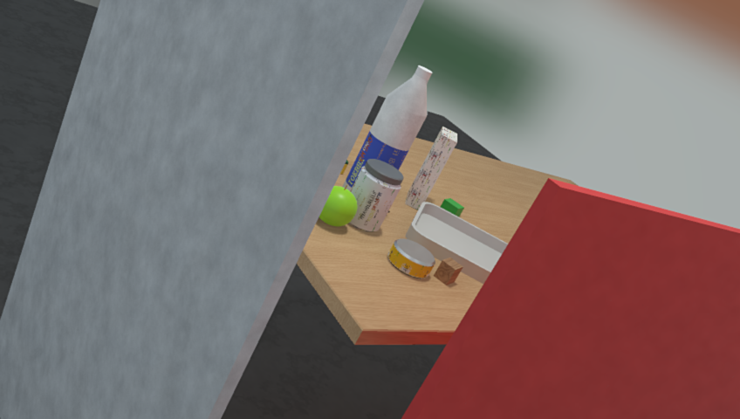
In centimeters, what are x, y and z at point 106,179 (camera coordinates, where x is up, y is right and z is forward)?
(5.8, -51.1, 131.3)

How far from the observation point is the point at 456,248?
1446mm

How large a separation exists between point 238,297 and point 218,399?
13.9 centimetres

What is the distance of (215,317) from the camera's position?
0.919 meters

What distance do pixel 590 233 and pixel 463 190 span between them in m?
1.048

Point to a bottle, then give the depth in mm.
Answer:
(394, 125), 1307 mm

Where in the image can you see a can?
(411, 258)

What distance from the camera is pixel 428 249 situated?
1.349 m

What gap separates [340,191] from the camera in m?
1.233

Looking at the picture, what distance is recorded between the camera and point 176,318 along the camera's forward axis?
3.308ft

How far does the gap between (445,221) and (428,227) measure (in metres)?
0.089

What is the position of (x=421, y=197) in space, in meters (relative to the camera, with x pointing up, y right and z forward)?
(0.027, 0.116, 1.546)

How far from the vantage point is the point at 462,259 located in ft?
4.398

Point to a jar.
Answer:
[374,194]

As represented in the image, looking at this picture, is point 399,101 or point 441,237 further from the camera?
point 441,237

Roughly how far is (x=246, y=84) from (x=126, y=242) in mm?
432

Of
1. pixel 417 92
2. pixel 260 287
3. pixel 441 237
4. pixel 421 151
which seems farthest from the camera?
pixel 421 151

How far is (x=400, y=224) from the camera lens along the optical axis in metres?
1.425

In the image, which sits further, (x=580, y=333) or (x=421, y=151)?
(x=421, y=151)

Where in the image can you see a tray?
(455, 240)

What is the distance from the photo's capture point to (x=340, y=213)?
48.08 inches
